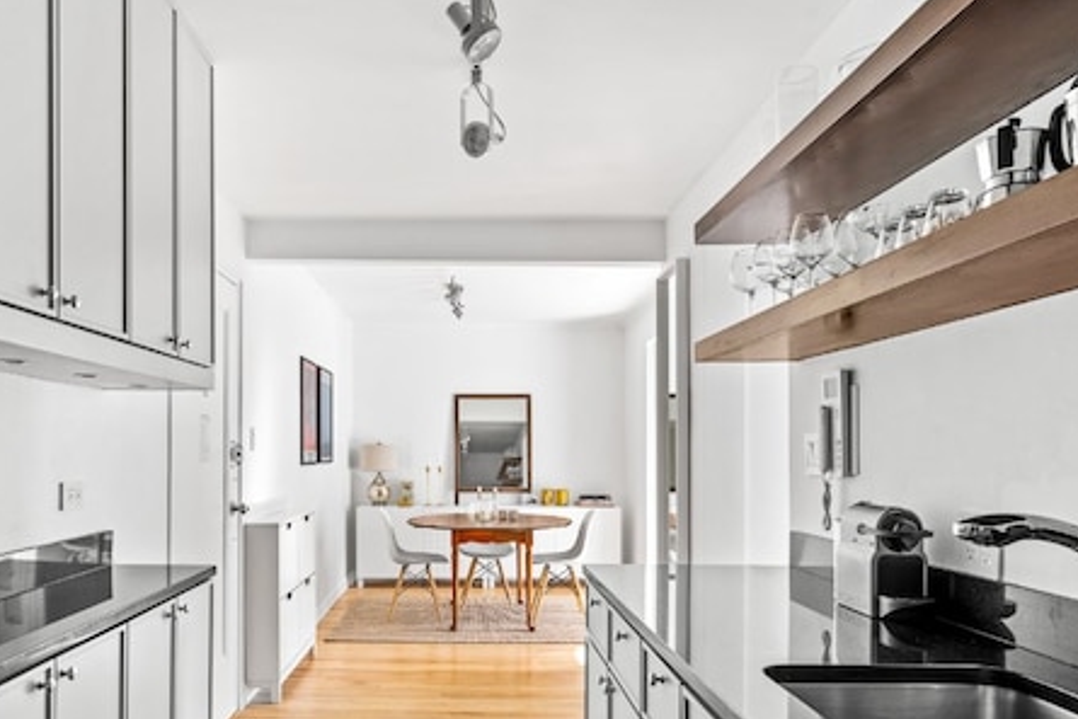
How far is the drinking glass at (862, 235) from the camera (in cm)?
187.8
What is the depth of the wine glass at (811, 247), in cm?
195.3
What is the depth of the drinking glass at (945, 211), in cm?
163.7
